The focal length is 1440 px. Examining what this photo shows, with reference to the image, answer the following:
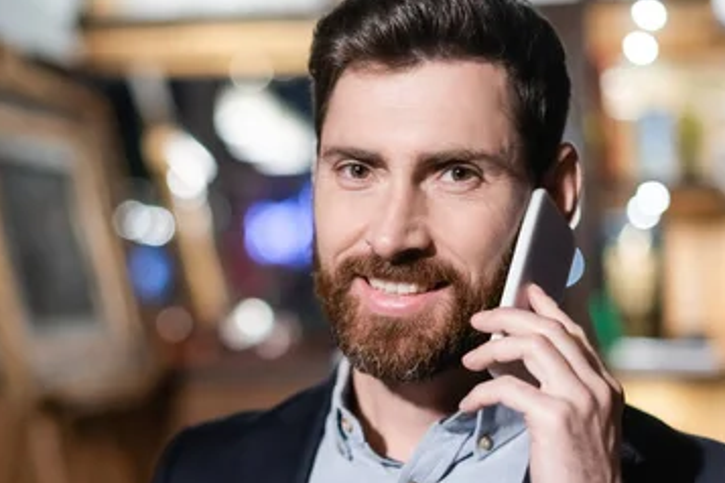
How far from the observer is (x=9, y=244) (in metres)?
3.56

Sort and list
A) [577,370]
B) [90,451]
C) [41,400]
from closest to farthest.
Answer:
[577,370] < [41,400] < [90,451]

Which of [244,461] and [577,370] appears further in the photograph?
[244,461]

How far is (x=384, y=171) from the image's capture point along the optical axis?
138 centimetres

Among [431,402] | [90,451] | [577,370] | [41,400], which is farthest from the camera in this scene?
[90,451]

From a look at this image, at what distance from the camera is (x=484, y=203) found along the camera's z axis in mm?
1376

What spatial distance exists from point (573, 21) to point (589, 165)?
401 millimetres

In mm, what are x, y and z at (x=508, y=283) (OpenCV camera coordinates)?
(135, 39, 1342)

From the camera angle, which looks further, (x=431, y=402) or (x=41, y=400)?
(x=41, y=400)

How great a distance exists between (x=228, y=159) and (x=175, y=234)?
33 cm

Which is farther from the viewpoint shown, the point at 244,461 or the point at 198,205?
the point at 198,205

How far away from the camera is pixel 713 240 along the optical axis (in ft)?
14.4

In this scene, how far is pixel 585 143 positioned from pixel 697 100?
1.94 feet

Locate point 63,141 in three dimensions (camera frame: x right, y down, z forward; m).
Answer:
(-0.86, -0.29, 4.13)

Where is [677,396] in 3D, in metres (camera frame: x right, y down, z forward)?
(0.91, 0.45, 4.20)

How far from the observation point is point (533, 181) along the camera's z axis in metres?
1.44

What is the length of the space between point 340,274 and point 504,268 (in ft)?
0.52

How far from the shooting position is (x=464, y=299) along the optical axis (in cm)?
137

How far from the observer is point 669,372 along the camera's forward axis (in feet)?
13.5

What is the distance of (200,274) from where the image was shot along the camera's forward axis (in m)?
4.85

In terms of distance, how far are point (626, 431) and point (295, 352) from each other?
2773mm

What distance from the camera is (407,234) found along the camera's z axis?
134cm

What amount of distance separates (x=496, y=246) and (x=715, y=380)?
3.03 meters
